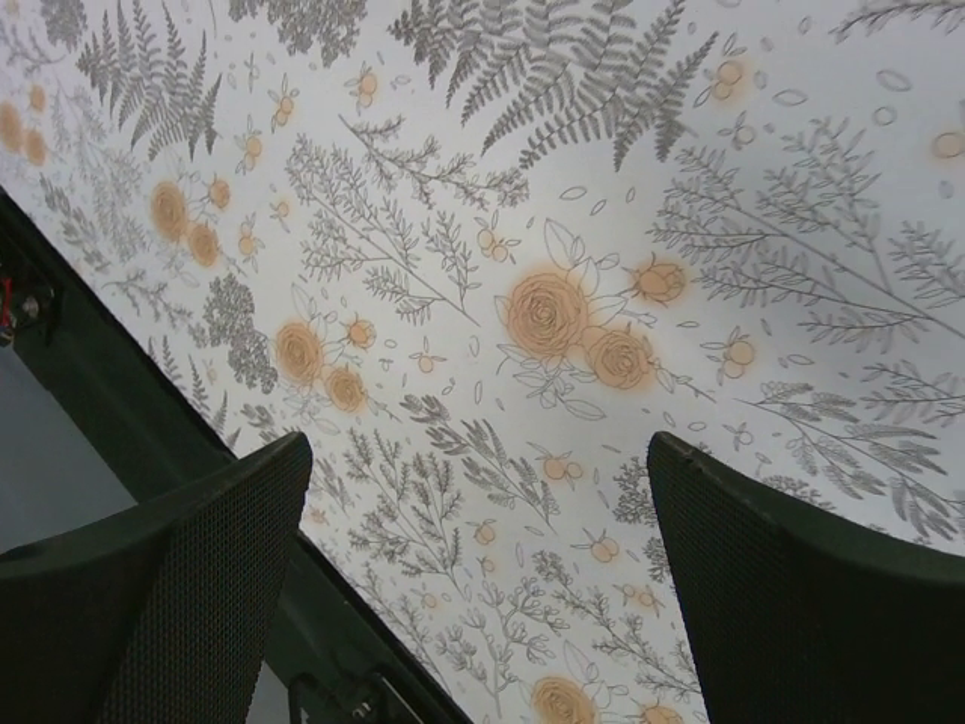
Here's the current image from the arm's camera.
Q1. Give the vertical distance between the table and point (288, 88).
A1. ~0.0 cm.

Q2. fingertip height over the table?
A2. ~14.0 cm.

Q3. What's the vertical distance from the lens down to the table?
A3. ~26.1 cm.

